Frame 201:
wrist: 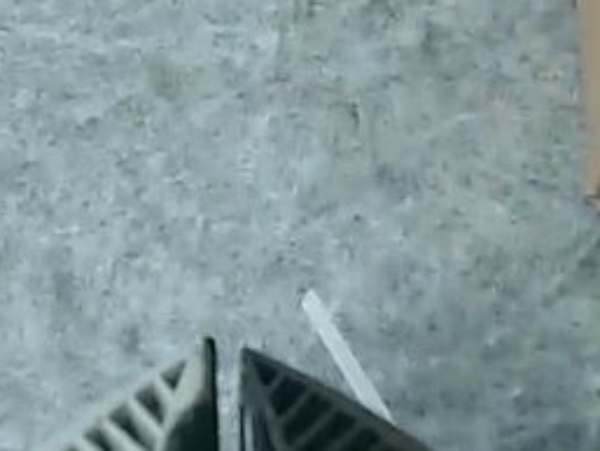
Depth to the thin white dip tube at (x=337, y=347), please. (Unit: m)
0.182 m
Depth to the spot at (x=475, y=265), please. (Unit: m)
0.187 m
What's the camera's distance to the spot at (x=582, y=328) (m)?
0.183 m
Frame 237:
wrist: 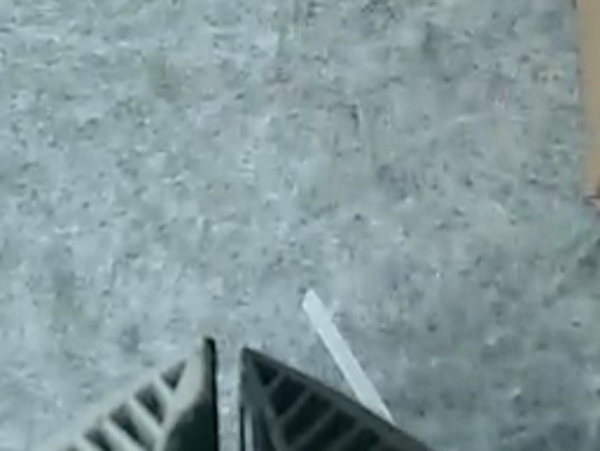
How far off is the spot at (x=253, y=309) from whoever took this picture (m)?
0.187 m
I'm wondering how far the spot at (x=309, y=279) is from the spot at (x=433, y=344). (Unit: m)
0.025 m
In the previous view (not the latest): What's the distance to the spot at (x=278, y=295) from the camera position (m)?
0.188 m
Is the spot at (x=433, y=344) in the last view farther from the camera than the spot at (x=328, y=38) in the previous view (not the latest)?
no
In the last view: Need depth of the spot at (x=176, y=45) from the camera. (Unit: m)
0.216 m
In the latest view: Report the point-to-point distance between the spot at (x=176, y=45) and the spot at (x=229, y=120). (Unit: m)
0.022 m
